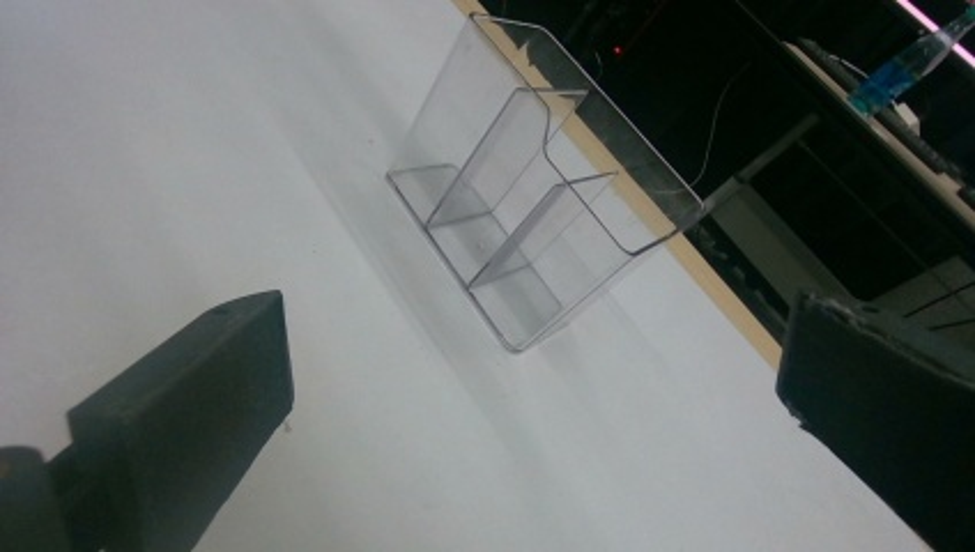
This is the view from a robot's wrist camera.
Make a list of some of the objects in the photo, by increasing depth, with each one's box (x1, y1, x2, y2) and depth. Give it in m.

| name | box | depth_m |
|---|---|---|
| clear acrylic organizer | [386, 14, 704, 352] | 0.216 |
| plastic water bottle | [849, 5, 975, 117] | 0.971 |

